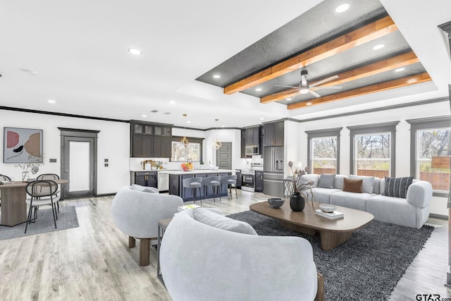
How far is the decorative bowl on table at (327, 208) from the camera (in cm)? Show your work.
Opposite edges: (318, 206), (336, 209)
Actual size ≈ 27.6 cm
Size in pixels = √((336 − 318)² + (209 − 206)²) = 18 px
Focal length ≈ 210 px
Depth = focal length × actual size / size in pixels = 210 × 27.6 / 18 = 322.0 cm
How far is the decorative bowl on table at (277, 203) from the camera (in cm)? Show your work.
Opposite edges: (267, 201), (284, 201)
Actual size ≈ 29.2 cm
Size in pixels = 284 − 267 = 17 px
Depth = focal length × actual size / size in pixels = 210 × 29.2 / 17 = 360.7 cm
